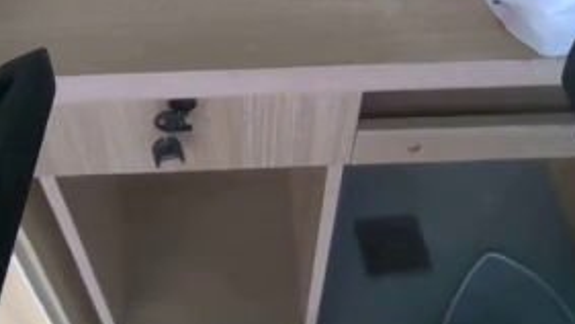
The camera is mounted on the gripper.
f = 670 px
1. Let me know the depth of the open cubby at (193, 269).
96.1cm
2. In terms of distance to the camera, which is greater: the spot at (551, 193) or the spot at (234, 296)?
the spot at (551, 193)
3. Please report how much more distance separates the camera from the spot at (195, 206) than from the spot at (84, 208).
31.0cm
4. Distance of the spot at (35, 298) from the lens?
70.9cm
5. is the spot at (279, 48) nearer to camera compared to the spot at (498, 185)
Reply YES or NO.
YES
